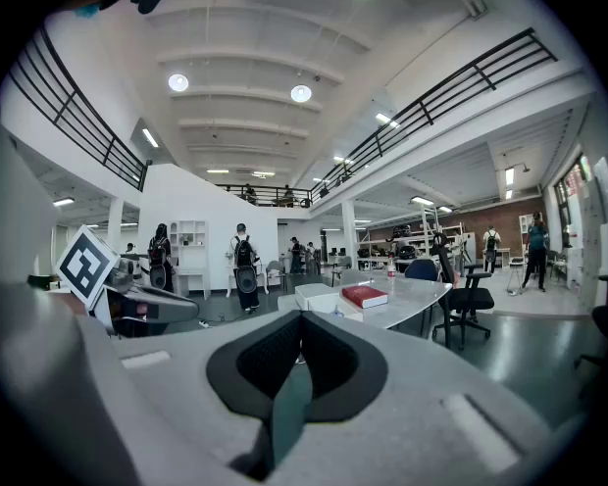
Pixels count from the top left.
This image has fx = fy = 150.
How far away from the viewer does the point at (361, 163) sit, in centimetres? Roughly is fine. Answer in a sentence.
Seen from the camera, the point at (361, 163) lies at a depth of 350 centimetres.
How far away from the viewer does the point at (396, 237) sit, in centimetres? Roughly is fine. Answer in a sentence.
Seen from the camera, the point at (396, 237) lies at a depth of 264 centimetres.
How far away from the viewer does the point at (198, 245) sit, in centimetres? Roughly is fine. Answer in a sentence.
Seen from the camera, the point at (198, 245) lies at a depth of 317 centimetres.
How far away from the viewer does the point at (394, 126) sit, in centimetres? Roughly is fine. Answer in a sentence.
Seen from the camera, the point at (394, 126) lies at a depth of 228 centimetres.
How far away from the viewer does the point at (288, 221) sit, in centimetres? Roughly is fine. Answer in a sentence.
Seen from the camera, the point at (288, 221) lies at a depth of 575 centimetres.
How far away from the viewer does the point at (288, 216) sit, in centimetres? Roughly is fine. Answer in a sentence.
Seen from the camera, the point at (288, 216) lies at a depth of 555 centimetres.
